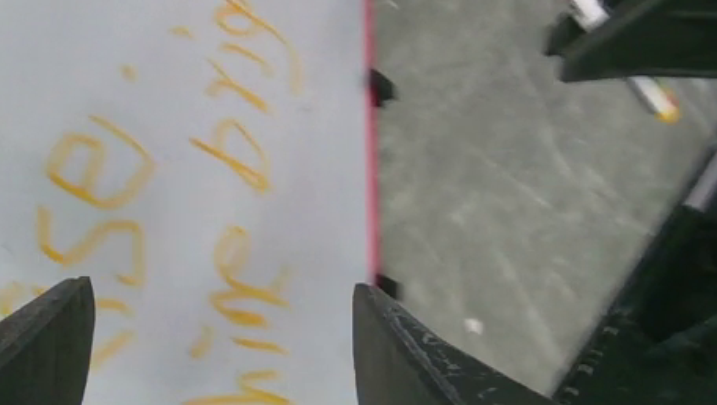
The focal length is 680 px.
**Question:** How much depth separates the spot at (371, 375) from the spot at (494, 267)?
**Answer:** Something like 16.1 inches.

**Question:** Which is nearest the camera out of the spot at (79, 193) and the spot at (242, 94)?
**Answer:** Going with the spot at (79, 193).

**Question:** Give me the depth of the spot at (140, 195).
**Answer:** I'd say 13.1 inches.

